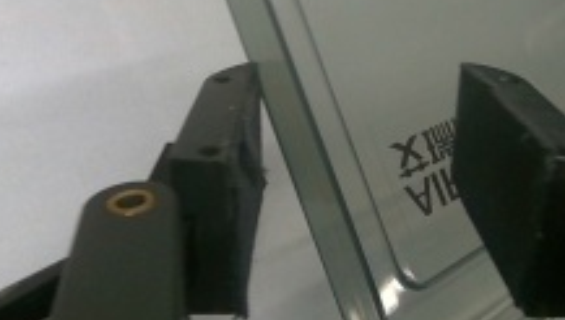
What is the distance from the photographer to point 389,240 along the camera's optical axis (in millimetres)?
125

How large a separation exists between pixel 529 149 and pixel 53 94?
95mm

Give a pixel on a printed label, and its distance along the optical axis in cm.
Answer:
(428, 170), 14.3 cm

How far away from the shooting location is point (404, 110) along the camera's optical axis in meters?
0.152

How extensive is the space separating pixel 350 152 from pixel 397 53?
0.044 meters

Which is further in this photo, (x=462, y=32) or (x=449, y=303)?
(x=462, y=32)

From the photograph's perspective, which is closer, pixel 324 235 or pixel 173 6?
pixel 324 235

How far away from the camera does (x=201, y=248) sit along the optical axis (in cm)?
7.7

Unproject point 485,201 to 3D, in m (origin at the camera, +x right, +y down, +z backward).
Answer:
(0.033, 0.007, -0.092)

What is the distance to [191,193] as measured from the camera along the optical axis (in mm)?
75

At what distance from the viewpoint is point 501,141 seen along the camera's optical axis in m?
0.086

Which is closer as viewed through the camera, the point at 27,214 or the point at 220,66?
the point at 27,214

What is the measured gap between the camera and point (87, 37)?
12.9cm

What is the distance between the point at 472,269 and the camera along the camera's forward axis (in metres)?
0.131

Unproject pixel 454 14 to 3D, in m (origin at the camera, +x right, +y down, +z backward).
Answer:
(0.057, -0.048, -0.181)

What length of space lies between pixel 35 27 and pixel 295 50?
6.1cm

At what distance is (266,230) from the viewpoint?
0.396 feet

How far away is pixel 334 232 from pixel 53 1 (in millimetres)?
83
